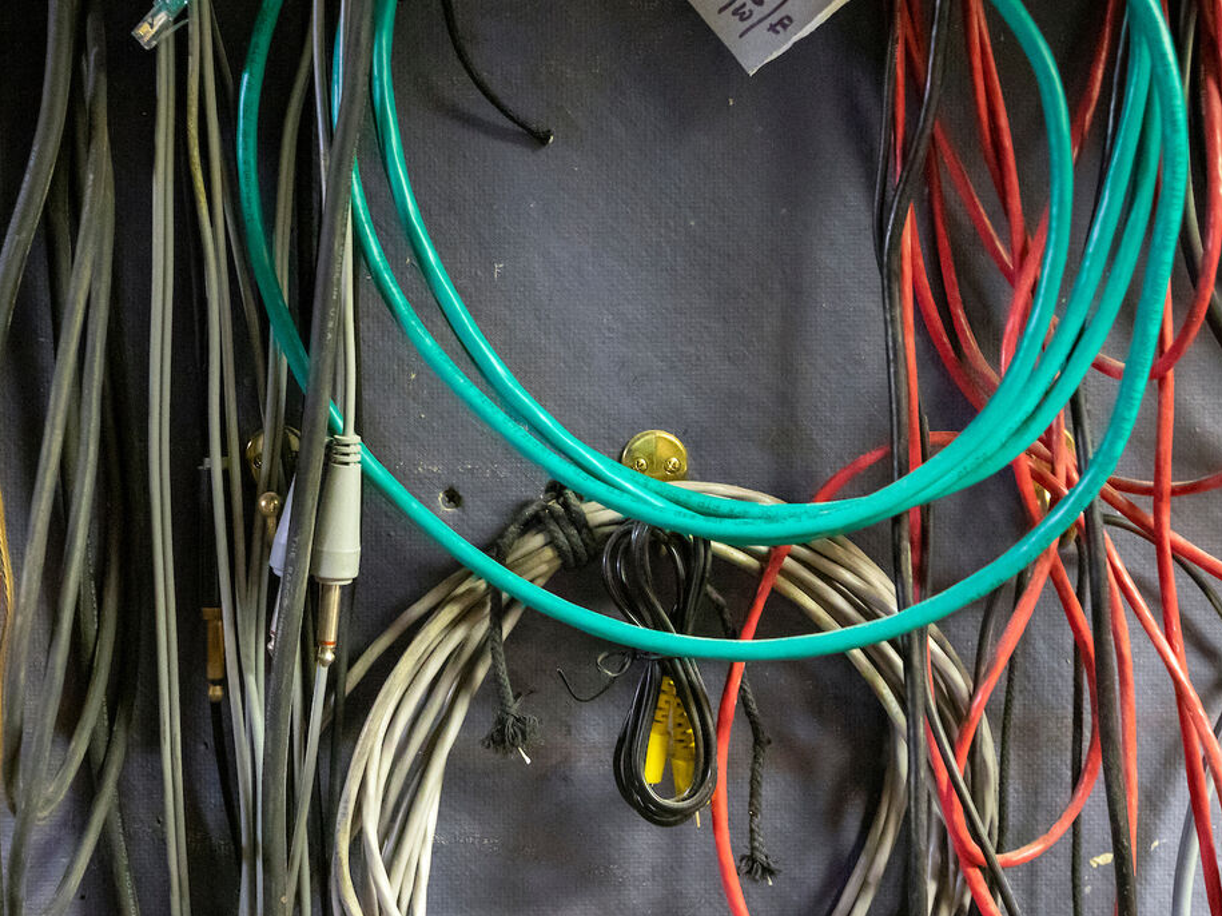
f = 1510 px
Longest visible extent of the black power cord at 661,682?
9.0 cm

